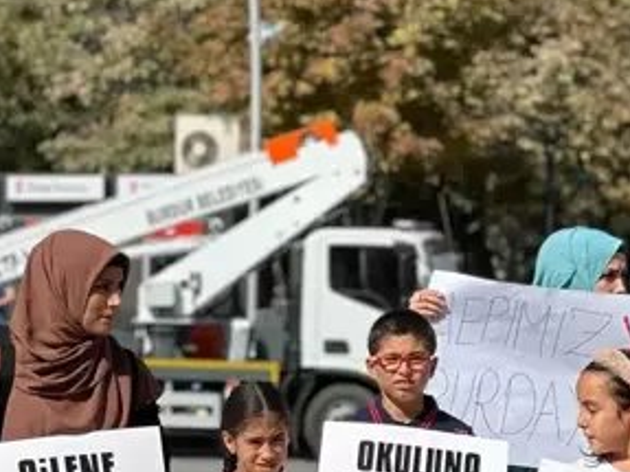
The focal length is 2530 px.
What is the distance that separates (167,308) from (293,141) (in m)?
2.04

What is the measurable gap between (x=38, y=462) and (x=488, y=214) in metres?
35.6

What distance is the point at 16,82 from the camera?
4266cm

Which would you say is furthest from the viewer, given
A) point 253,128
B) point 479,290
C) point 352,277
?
point 253,128

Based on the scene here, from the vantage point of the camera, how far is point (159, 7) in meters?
37.3

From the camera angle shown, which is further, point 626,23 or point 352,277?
point 626,23

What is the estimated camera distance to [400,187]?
39547mm

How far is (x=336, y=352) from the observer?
24.0 m

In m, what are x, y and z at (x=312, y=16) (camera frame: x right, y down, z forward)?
(-0.03, -2.92, 33.82)

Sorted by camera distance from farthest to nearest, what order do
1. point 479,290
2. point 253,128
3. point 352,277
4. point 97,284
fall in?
point 253,128 → point 352,277 → point 479,290 → point 97,284

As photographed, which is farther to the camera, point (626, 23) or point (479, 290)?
point (626, 23)

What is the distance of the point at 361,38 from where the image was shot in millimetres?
33049

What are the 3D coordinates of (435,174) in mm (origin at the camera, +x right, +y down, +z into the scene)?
(1693, -861, 35686)

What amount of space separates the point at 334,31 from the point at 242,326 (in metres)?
9.28

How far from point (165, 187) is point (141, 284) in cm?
114

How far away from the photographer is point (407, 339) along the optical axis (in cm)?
686

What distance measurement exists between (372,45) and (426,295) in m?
25.7

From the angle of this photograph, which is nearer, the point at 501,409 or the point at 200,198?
the point at 501,409

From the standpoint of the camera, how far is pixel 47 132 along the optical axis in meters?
43.5

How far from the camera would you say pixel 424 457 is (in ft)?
22.4

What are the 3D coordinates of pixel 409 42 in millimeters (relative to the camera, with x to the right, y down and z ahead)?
(1213, -2488, 32824)

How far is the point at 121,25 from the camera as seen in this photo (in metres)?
39.7

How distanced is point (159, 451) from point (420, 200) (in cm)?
3453
